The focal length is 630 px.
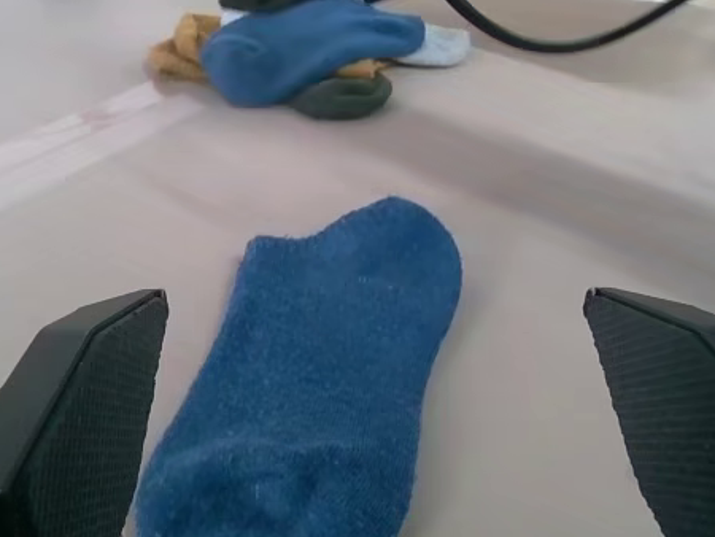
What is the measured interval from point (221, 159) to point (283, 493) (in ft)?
0.702

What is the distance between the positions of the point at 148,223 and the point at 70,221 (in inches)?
1.47

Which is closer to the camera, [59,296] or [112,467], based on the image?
[112,467]

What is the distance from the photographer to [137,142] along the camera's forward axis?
347mm

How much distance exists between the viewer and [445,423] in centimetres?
21.2

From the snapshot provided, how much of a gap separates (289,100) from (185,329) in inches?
7.79

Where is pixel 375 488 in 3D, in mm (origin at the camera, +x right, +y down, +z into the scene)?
(5, 61, 175)

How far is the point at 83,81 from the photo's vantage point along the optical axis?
407 millimetres

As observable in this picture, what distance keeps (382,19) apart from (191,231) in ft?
0.748

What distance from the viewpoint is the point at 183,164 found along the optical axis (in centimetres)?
33.1

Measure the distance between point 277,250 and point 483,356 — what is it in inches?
3.62

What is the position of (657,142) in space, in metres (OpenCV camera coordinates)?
(0.175, -0.074, 0.373)

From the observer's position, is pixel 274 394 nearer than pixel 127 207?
Yes

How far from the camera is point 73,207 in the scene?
296mm

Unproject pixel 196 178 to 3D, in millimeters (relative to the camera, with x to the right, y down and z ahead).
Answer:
(-83, -46, 320)

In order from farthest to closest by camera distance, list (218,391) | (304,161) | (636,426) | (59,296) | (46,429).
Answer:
(304,161), (59,296), (218,391), (636,426), (46,429)

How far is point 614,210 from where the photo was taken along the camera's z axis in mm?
315

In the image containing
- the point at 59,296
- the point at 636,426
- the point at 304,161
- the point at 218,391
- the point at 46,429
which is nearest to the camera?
the point at 46,429

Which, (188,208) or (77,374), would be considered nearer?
(77,374)

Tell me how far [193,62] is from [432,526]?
0.341m

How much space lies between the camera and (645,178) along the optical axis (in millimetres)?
341

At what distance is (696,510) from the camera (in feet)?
0.251

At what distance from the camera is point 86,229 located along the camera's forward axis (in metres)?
0.283
